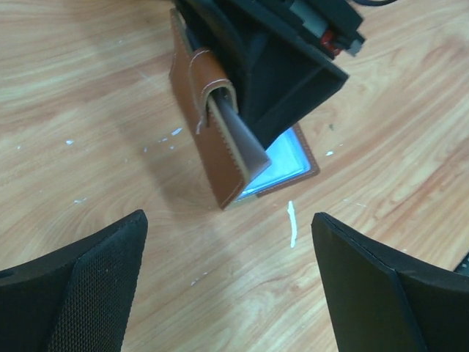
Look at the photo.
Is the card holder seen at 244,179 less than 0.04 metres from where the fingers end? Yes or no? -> Yes.
